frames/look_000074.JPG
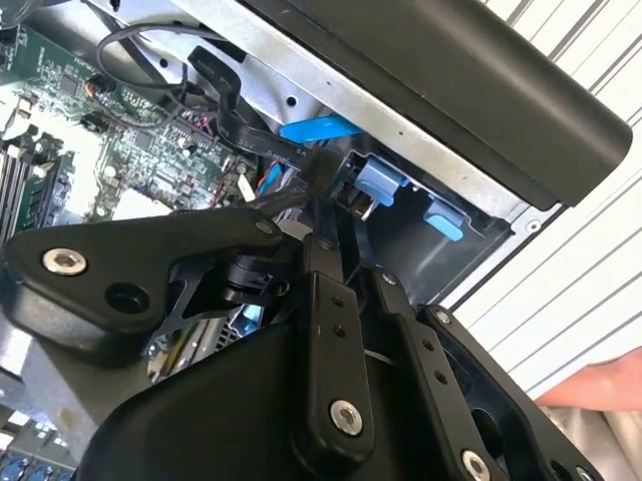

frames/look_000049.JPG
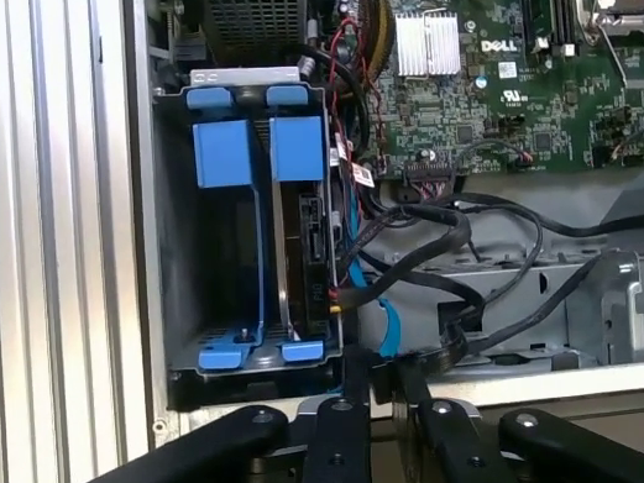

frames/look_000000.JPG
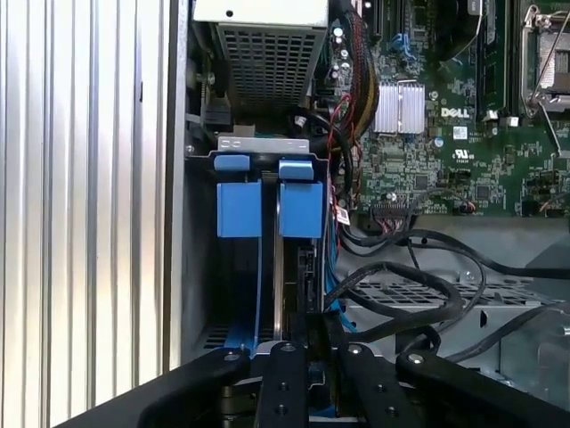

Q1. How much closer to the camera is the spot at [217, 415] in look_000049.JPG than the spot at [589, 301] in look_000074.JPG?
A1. 0.171 m.

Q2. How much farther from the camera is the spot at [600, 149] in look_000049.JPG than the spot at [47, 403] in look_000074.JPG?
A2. 0.275 m.

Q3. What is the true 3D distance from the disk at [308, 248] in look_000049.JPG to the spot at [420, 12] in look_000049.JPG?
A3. 0.225 m.

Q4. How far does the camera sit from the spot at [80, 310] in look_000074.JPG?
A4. 0.063 m.

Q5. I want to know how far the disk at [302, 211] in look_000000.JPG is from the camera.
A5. 0.171 m.

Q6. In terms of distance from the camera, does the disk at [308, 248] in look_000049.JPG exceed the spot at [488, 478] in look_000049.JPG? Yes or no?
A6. Yes.

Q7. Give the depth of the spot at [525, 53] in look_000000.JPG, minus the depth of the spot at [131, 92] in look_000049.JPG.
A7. 0.131 m.

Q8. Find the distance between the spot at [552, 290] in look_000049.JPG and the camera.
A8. 0.264 m.

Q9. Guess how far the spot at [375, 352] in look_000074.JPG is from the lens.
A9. 0.104 m.

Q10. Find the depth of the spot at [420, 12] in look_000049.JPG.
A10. 0.337 m.

